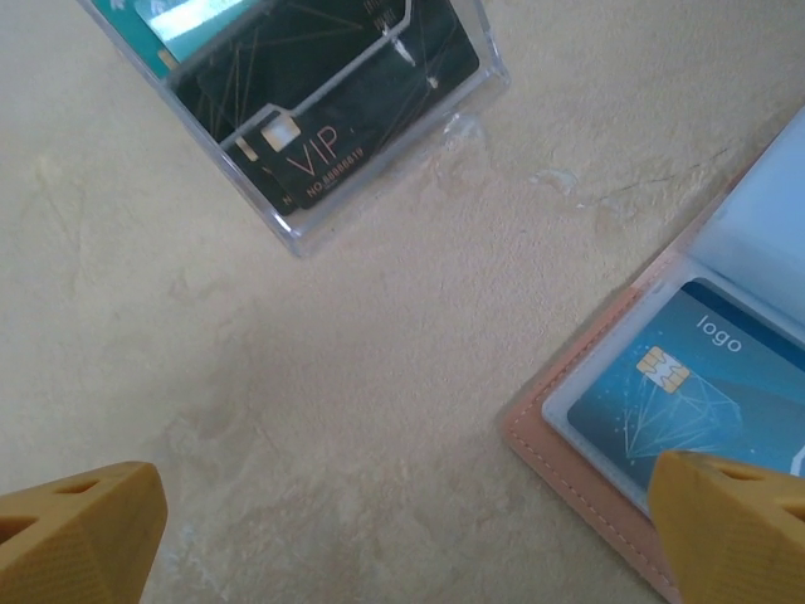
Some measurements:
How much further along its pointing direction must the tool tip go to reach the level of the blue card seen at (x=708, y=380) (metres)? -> That'd be 0.036 m.
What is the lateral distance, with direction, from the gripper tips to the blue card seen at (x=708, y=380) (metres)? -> About 0.080 m right.
